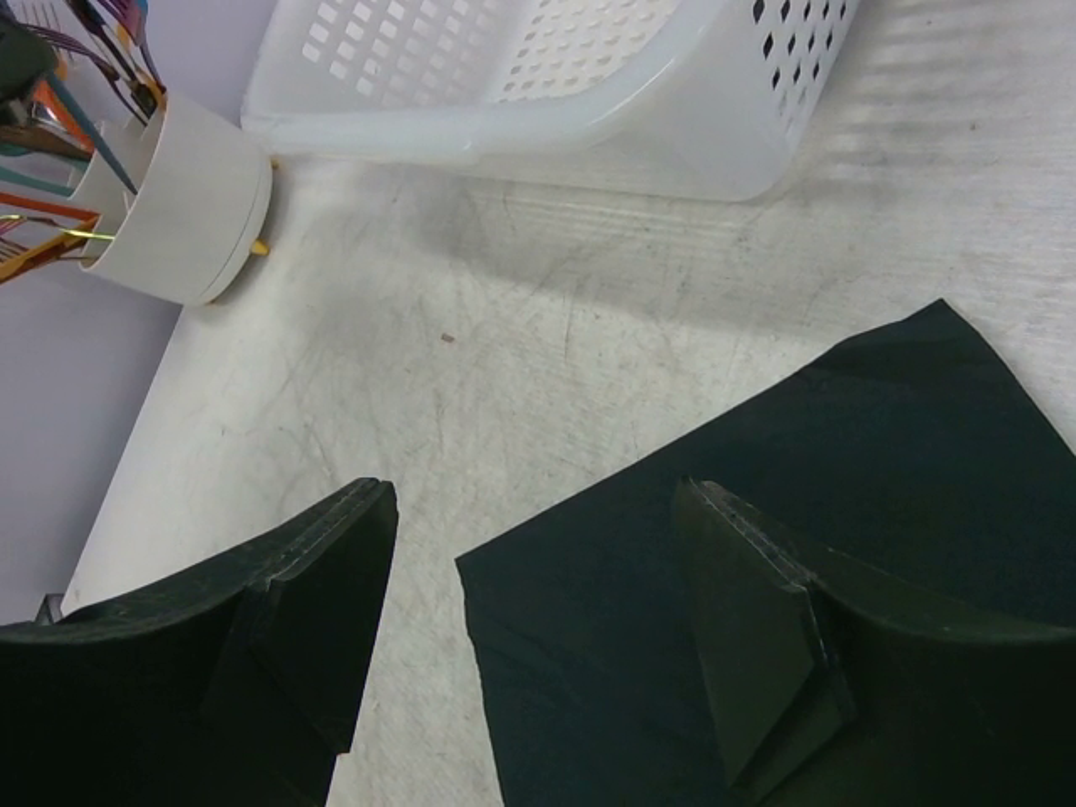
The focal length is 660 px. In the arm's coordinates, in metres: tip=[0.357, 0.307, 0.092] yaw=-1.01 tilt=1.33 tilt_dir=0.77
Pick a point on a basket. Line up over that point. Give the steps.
Basket: at (555, 76)
Going straight down, the gripper lands at: (704, 537)
Error right in the image ≈ -0.051 m
Error up in the image ≈ 0.229 m
Image right, in the arm's axes = (cos(yaw), sin(yaw)) = (cos(-1.01), sin(-1.01)) = (0.532, -0.847)
Image up, in the arm's axes = (-sin(yaw), cos(yaw)) = (0.847, 0.532)
Move = error right · image right + error up · image up = -0.051 · (0.532, -0.847) + 0.229 · (0.847, 0.532) = (0.167, 0.165) m
Goal = tip + move = (0.357, 0.307) + (0.167, 0.165) = (0.524, 0.472) m
Length of the move = √(0.167² + 0.165²) = 0.235 m
Lined up already (within 0.02 m)? 0.235 ≥ 0.02, so no
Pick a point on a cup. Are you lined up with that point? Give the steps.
Cup: at (185, 194)
Going straight down, the gripper lands at: (704, 537)
Error right in the image ≈ -0.320 m
Error up in the image ≈ 0.261 m
Image right, in the arm's axes = (cos(yaw), sin(yaw)) = (cos(-1.01), sin(-1.01)) = (0.532, -0.847)
Image up, in the arm's axes = (-sin(yaw), cos(yaw)) = (0.847, 0.532)
Move = error right · image right + error up · image up = -0.320 · (0.532, -0.847) + 0.261 · (0.847, 0.532) = (0.051, 0.410) m
Goal = tip + move = (0.357, 0.307) + (0.051, 0.410) = (0.408, 0.717) m
Length of the move = √(0.051² + 0.410²) = 0.413 m
Lined up (within 0.02 m)? 0.413 ≥ 0.02, so no
